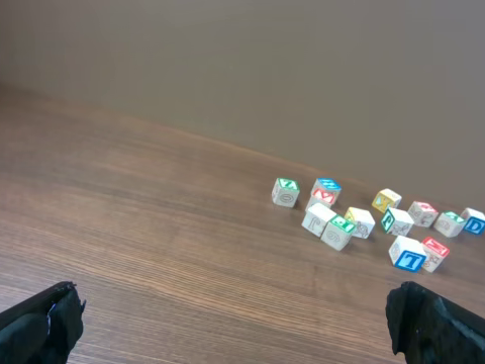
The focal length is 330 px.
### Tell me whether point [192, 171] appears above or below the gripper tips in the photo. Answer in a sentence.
In the photo, point [192, 171] is above the gripper tips.

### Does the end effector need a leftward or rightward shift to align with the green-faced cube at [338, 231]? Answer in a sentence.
To grasp the green-faced cube at [338, 231], the jaws have to slide right.

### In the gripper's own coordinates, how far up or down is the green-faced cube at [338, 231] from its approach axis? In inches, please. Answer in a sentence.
In the tool frame, the vertical correction needed to align with the green-faced cube at [338, 231] is 6.4 in down.

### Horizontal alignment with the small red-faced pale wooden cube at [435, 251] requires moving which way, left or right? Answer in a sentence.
In the photo, the small red-faced pale wooden cube at [435, 251] is found to the right of the gripper.

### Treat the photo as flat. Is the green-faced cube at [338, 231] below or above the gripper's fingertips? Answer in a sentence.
The green-faced cube at [338, 231] appears above the gripper's fingertips in the photo.

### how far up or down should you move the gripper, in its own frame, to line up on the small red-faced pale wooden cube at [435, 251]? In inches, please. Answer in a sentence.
In the end effector's frame, the vertical correction needed to align with the small red-faced pale wooden cube at [435, 251] is 7.4 in down.

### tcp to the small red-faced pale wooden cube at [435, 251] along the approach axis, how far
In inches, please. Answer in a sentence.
Counting only the direction the gripper points, the small red-faced pale wooden cube at [435, 251] is ahead of the jaw tips by 10.4 in.

